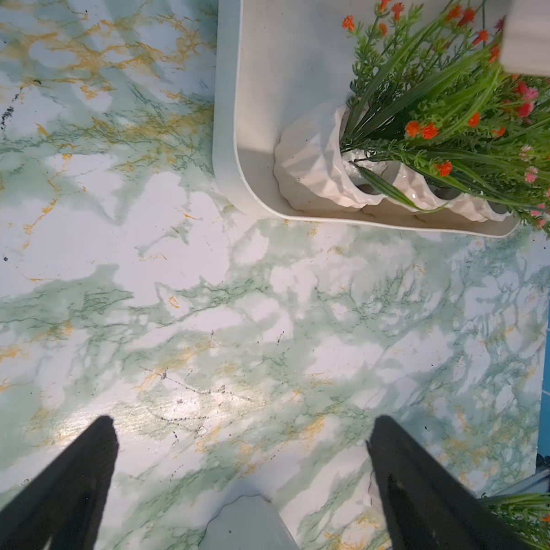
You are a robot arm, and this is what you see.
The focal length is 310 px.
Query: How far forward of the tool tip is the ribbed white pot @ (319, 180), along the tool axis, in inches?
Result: 7.4 inches
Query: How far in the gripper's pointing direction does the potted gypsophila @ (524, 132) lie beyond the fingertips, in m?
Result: 0.157 metres
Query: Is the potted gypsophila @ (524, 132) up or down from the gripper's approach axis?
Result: up
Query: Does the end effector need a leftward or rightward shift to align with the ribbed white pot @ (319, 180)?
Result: right
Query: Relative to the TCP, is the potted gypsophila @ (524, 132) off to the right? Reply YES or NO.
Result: YES
